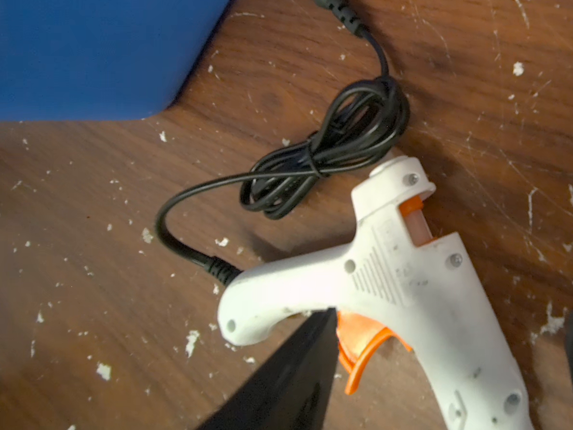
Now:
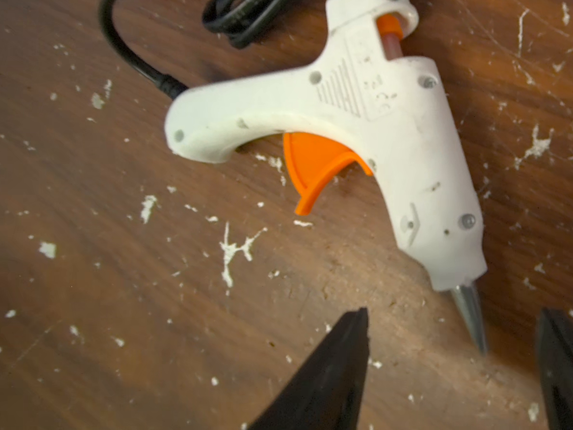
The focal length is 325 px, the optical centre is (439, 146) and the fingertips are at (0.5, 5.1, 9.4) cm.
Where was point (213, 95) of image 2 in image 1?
[259, 285]
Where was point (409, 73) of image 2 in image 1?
[437, 259]
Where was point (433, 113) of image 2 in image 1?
[465, 295]
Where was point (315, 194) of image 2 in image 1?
[361, 371]
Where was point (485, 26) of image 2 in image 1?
[496, 201]
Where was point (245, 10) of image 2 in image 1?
[277, 195]
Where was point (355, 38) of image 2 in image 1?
[382, 227]
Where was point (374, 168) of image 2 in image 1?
[415, 353]
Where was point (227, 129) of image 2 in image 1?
[273, 315]
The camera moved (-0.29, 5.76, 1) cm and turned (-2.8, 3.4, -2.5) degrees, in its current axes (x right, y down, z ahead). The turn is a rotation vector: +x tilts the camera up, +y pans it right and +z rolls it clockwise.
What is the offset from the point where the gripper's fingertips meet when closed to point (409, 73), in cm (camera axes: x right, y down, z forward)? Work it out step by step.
Match in image 1: (437, 259)
Lens distortion: small
With the camera's turn undone = (437, 259) rotated by (2.8, -3.4, 2.5) degrees = (413, 241)
Disparity in y = 241 − 73 = 168 px
Pixels from centre = 241 − 146 = 95 px
Depth = (focal length × move down − pixels from centre × move ahead) / disparity = (325 × 5.76 − 95 × 1) / 168 = (1872 − 95) / 168 = 1777 / 168 = 10.6 cm
Right of the camera ≈ -1.0 cm
Down from the camera ≈ -2.2 cm
Offset = (right, down, depth) − fingertips = (-1.0, -2.2, 10.6) − (0.5, 5.1, 9.4) = (-1.5, -7.3, 1.2) cm
Between the fingers? no
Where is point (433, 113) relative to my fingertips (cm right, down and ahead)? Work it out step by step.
Match in image 1: (465, 295)
Lens distortion: small
With the camera's turn undone = (465, 295) rotated by (2.8, -3.4, 2.5) degrees = (439, 276)
Disparity in y = 276 − 113 = 163 px
Pixels from centre = 276 − 146 = 130 px
Depth = (focal length × move down − pixels from centre × move ahead) / disparity = (325 × 5.76 − 130 × 1) / 163 = (1872 − 130) / 163 = 1742 / 163 = 10.7 cm
Right of the camera = (x − centre x) × depth / focal length = (433 − 439) × 10.7 / 325 = -0.2 cm
Down from the camera = (y − centre y) × depth / focal length = (113 − 146) × 10.7 / 325 = -1.1 cm
Offset = (right, down, depth) − fingertips = (-0.2, -1.1, 10.7) − (0.5, 5.1, 9.4) = (-0.7, -6.2, 1.3) cm
Between the fingers? no
